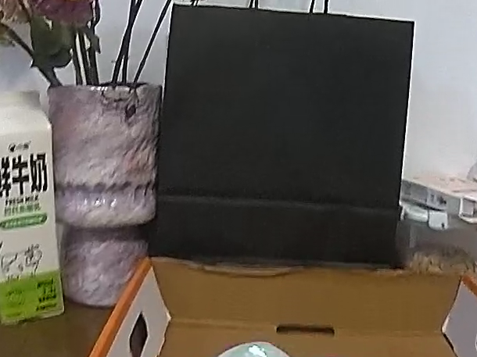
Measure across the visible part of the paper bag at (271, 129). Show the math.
Physical size: about 25.3 cm
Endpoints: (159, 124), (405, 137)
Apparent size = sqrt((405 - 159)^2 + (137 - 124)^2) = 246 px
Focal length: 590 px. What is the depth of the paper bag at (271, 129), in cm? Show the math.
Distance = focal length * physical size / apparent size = 590 * 25.3 / 246 = 60.7 cm
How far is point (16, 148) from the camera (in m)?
0.515
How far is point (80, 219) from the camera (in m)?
0.573
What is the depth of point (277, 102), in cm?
57.8
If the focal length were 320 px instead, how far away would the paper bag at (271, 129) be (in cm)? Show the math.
Distance = focal length * physical size / apparent size = 320 * 25.3 / 246 = 32.9 cm
